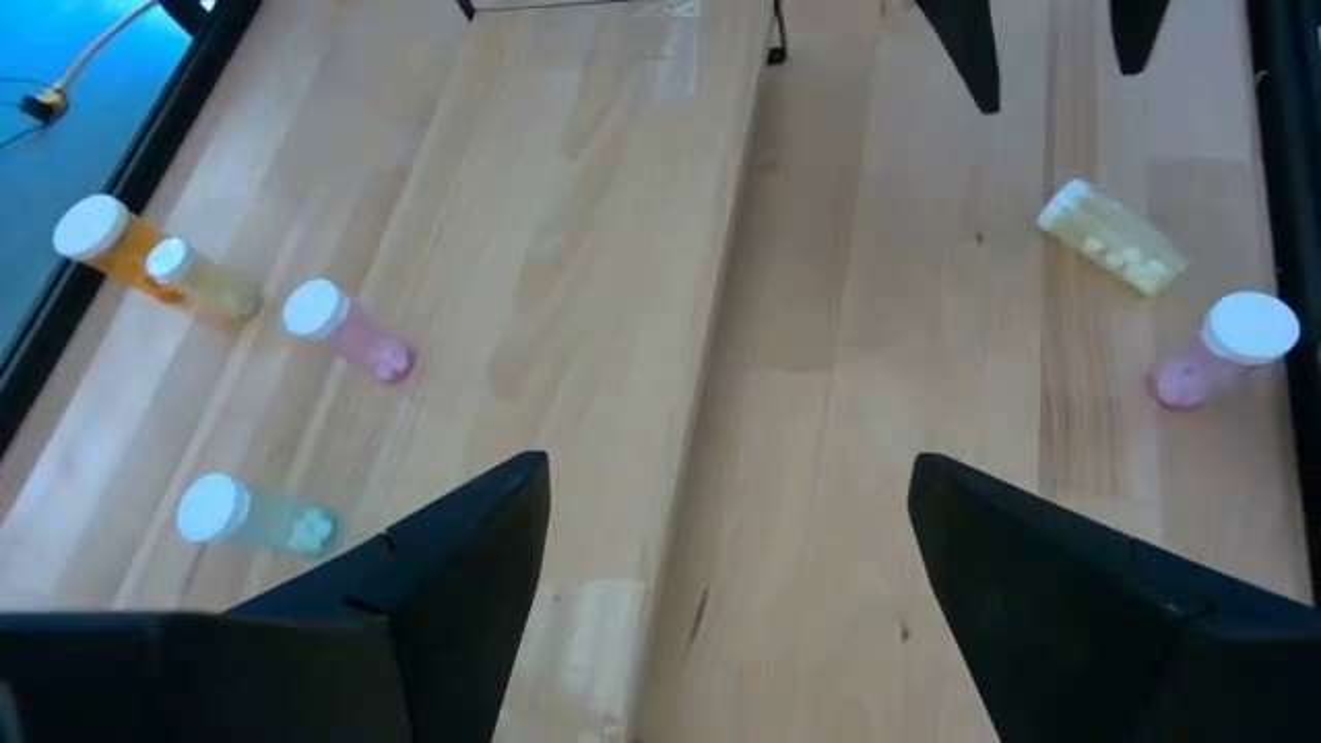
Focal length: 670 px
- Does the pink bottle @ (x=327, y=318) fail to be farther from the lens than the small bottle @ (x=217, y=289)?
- yes
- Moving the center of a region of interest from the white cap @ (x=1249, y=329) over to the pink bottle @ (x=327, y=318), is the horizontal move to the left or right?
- left
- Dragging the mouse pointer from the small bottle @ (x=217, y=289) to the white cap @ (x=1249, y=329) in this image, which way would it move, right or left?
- right
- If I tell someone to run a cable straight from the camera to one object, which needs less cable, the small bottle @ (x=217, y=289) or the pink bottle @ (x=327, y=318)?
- the pink bottle
